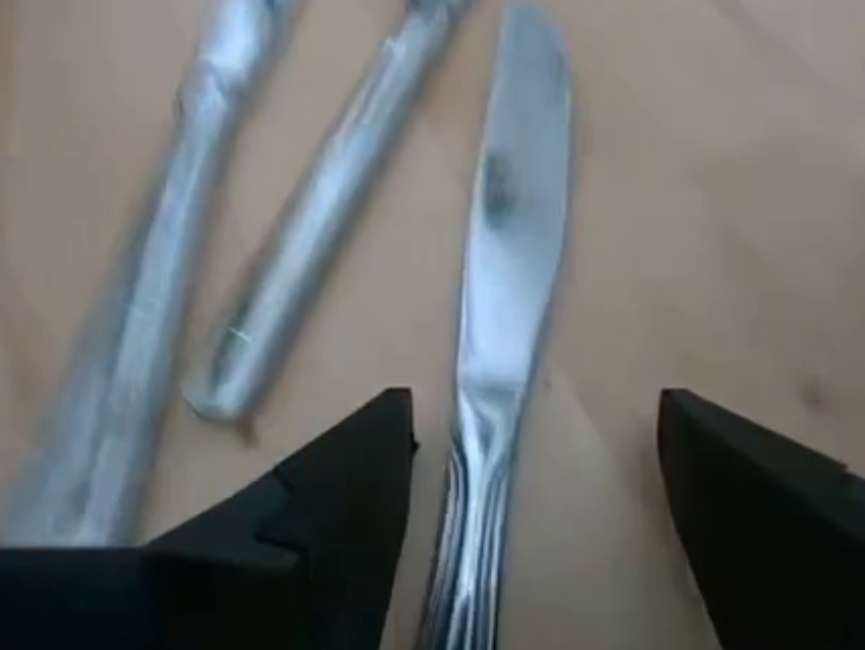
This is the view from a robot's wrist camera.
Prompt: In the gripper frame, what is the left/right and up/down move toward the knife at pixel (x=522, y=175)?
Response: Left: 0.1 centimeters, up: 3.0 centimeters.

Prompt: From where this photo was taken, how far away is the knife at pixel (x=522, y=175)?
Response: 14.1 centimeters.

